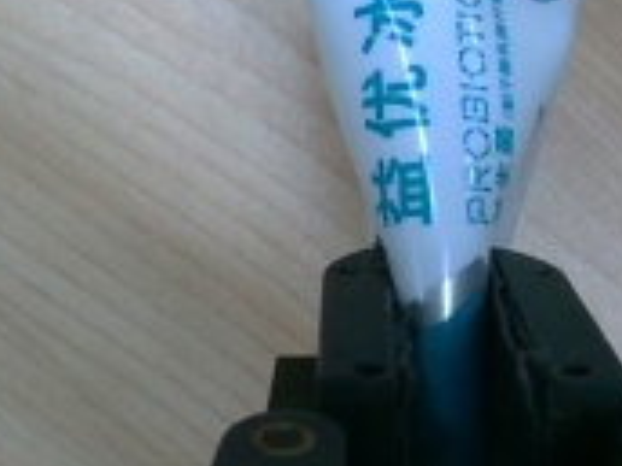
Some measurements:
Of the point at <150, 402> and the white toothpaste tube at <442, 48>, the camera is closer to the white toothpaste tube at <442, 48>.
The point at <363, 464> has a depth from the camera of 7.6 cm.
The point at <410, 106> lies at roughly 8.8 cm from the camera.
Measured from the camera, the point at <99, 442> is 15.3 cm away.
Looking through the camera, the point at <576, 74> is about 15.5 cm away.
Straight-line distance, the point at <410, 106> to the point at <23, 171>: 9.5 cm.
